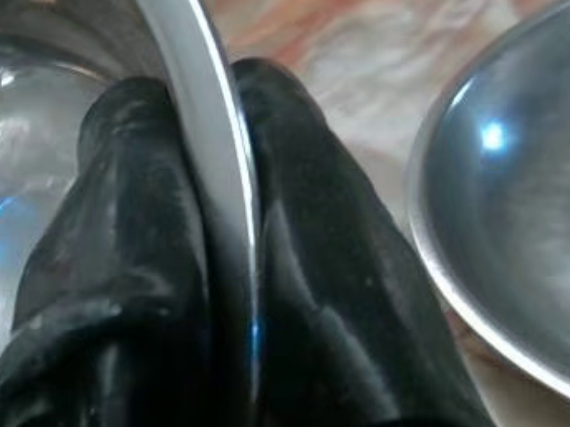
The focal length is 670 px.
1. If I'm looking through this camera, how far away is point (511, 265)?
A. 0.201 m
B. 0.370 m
A
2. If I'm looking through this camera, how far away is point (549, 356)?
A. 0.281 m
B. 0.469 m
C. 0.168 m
C
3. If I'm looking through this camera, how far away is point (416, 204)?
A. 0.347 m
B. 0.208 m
B
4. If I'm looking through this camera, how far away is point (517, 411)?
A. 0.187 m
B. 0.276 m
A
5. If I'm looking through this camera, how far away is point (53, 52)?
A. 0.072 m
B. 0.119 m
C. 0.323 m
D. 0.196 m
B
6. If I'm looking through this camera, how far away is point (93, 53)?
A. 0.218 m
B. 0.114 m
B
